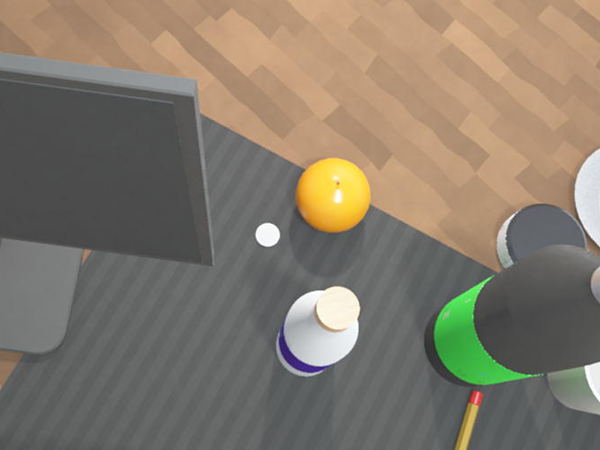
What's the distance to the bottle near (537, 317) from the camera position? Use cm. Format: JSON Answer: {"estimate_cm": 49.2}
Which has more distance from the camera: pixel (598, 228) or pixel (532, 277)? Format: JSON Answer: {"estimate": "pixel (598, 228)"}
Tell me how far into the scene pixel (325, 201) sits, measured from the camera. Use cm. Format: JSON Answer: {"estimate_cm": 69.7}
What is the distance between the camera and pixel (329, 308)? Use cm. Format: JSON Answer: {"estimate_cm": 50.0}
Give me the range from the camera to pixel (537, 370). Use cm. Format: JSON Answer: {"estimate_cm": 54.4}
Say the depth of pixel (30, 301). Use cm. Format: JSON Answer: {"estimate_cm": 69.9}
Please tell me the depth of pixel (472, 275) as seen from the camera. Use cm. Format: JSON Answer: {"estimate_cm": 75.9}
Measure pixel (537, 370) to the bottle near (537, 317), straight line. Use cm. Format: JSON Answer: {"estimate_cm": 7.2}
